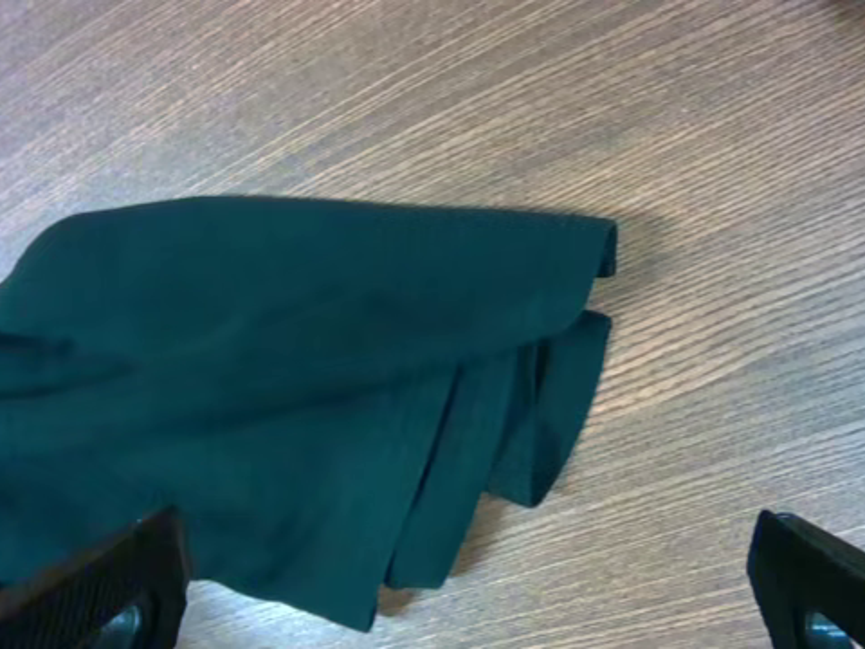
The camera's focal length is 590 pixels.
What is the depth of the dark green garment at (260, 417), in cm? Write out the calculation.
Physical size ≈ 16.9 cm
Edge pixels: (258, 595), (264, 199)
Size in pixels = sqrt((264 - 258)^2 + (595 - 199)^2) = 396 px
Depth = focal length * physical size / size in pixels = 590 * 16.9 / 396 = 25.2 cm
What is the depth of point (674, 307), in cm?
22.1
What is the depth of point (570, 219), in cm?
21.7
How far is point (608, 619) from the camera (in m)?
0.223
